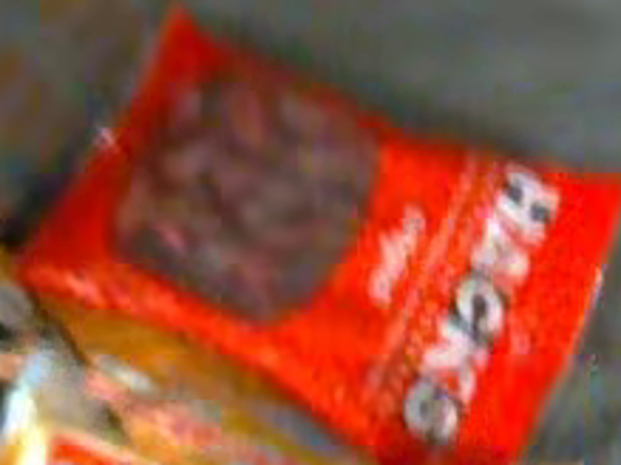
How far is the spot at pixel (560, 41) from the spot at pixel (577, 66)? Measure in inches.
0.4 in or so.

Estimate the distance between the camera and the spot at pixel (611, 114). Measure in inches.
Somewhere near 12.6 in.

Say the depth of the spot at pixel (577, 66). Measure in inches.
Close to 12.7 in.

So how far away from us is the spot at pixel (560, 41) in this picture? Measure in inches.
About 12.7 in.

